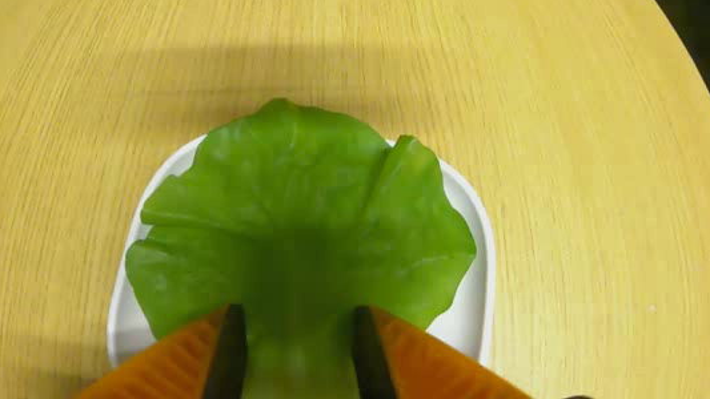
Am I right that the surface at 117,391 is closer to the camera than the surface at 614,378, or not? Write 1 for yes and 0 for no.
1
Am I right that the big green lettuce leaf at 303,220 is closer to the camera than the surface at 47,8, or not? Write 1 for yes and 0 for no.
1
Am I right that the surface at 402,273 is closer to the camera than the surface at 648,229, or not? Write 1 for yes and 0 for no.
1
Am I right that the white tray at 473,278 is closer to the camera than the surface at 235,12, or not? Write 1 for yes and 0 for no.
1
